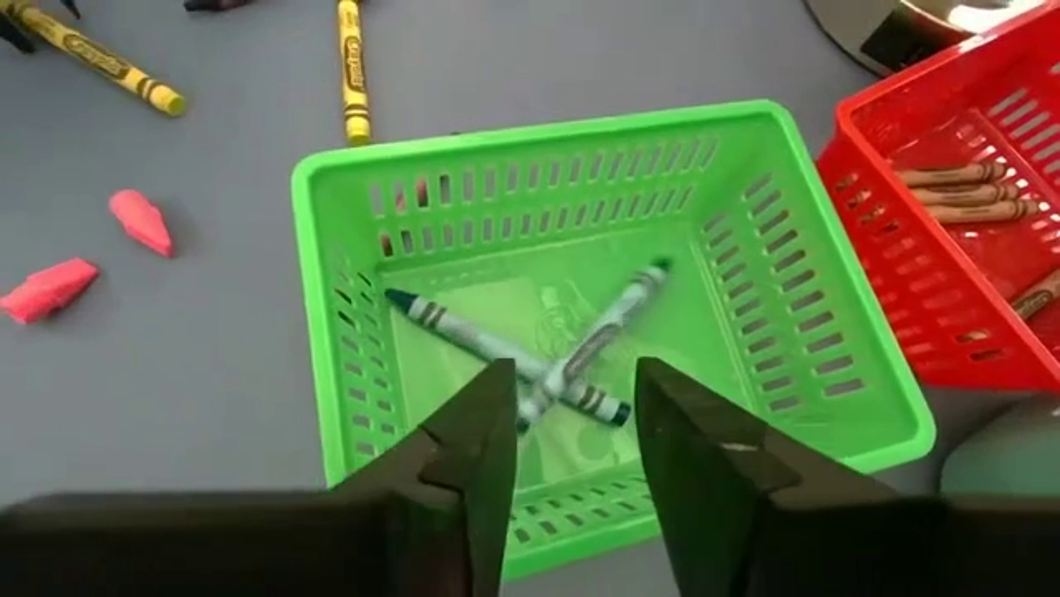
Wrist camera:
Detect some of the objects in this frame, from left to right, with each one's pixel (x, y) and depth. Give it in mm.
- pink eraser: [43, 292], 170 mm
- pink eraser: [139, 218], 182 mm
- yellow crayon: [355, 95], 212 mm
- green plastic basket: [524, 234], 195 mm
- green crayon: [603, 407], 182 mm
- red plastic basket: [946, 294], 171 mm
- brown crayon: [968, 194], 231 mm
- brown crayon: [978, 171], 235 mm
- brown crayon: [1002, 211], 230 mm
- brown crayon: [1044, 291], 218 mm

